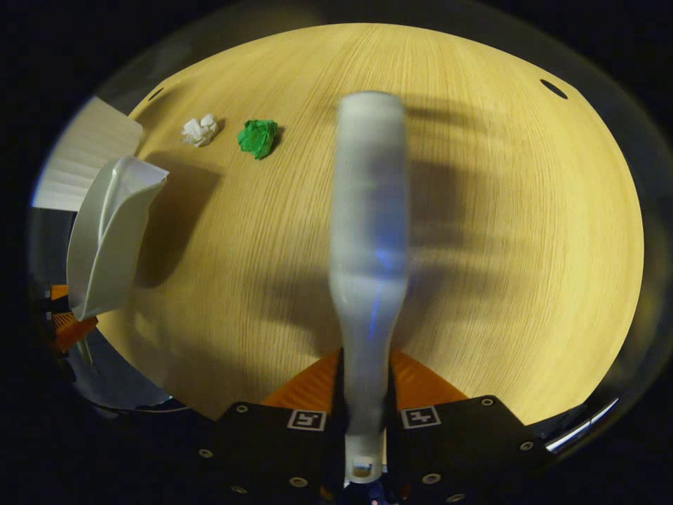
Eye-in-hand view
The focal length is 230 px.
What depth does the camera see the spot at x=516, y=308 at? I need it in centimetres. Format: JSON
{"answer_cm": 11.5}
Camera distance of the spot at x=439, y=202? I need it in centimetres. Format: JSON
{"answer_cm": 13.1}
what's the real distance the spot at x=476, y=198 to the spot at x=375, y=144
I need it in centimetres. Format: JSON
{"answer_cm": 7.9}
So how far away from us is the spot at x=375, y=144 in this picture? I need it in centimetres. Format: JSON
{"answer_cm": 10.1}
How much distance separates the camera from the spot at x=476, y=198? I need it in centimetres. Format: JSON
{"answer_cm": 12.4}
